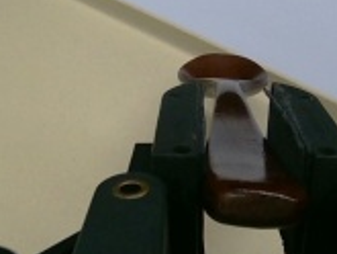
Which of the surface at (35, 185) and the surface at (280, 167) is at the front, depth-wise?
The surface at (280, 167)

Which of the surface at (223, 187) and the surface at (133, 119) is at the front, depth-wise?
The surface at (223, 187)

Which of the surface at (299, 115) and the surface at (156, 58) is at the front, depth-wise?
The surface at (299, 115)

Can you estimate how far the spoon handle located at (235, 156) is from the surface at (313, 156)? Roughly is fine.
2 cm

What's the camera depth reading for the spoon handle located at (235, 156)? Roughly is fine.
9 cm

